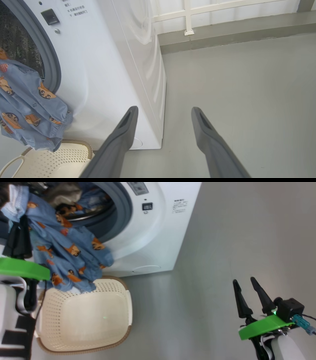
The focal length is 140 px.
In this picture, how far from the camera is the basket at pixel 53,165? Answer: ~0.486 metres
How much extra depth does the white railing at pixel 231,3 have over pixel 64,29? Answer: ~0.604 metres
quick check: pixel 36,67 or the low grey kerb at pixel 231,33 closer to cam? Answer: pixel 36,67
